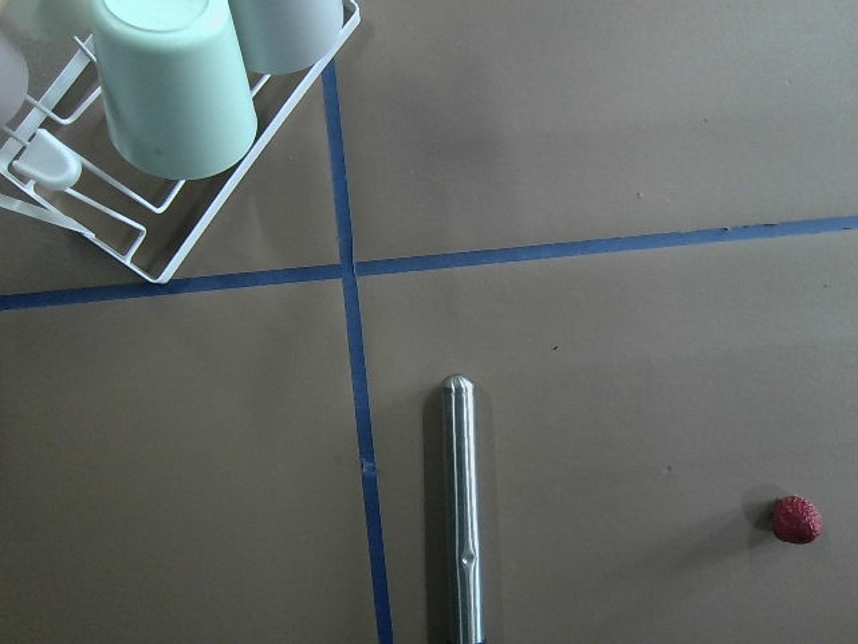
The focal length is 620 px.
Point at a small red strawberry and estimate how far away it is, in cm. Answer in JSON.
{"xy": [797, 519], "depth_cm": 41.0}
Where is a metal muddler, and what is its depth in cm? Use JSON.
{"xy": [465, 580], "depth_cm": 40.3}
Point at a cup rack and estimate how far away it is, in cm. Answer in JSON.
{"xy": [36, 157], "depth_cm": 25.9}
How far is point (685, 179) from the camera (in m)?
0.434
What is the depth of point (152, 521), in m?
0.409
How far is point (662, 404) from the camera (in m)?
0.431
